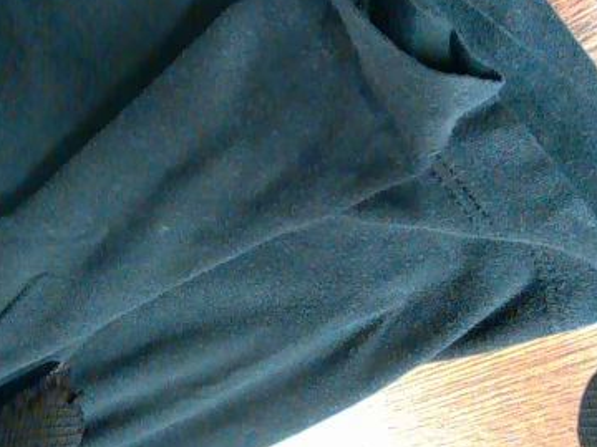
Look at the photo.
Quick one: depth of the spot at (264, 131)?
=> It's roughly 0.153m from the lens.
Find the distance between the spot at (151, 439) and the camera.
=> Depth: 0.229m.
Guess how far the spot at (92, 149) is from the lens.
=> Estimated at 0.165m.
